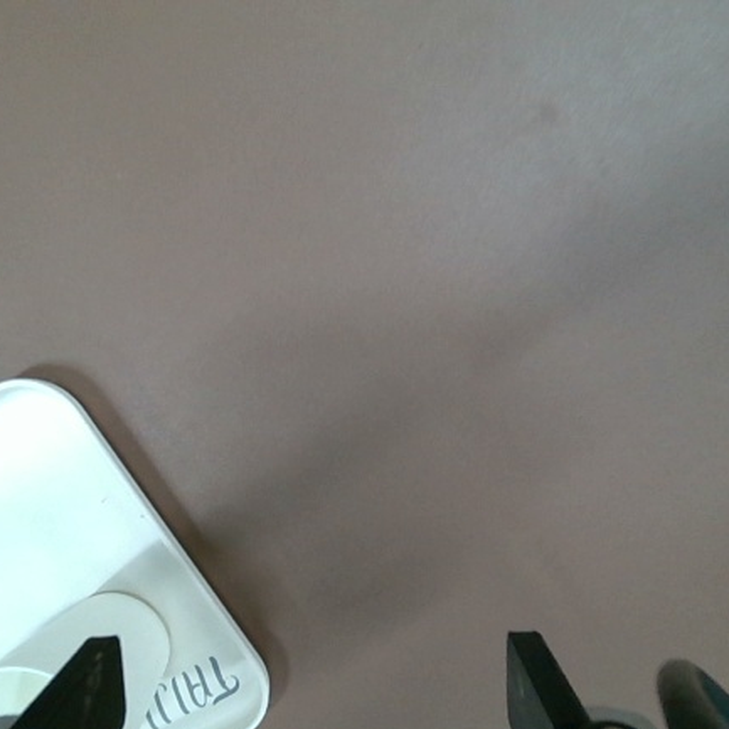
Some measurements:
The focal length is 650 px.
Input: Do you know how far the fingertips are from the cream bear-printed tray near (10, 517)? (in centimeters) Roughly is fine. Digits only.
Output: 25
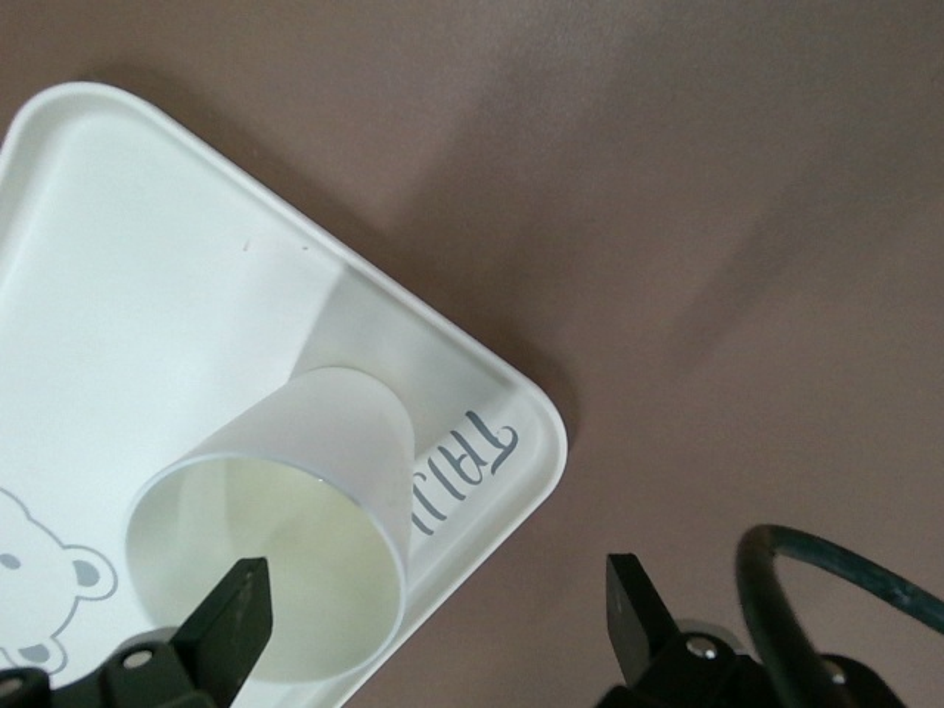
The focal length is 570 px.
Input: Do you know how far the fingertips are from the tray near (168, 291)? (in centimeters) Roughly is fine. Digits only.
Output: 14
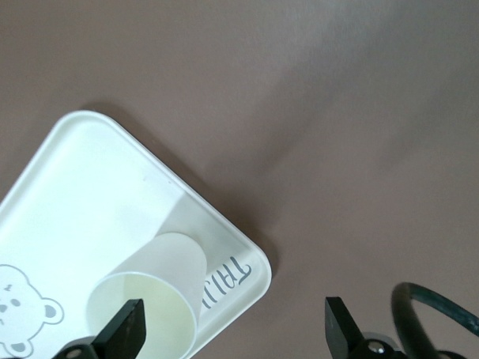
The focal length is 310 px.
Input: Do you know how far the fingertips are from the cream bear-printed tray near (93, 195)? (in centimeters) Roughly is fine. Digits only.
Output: 17
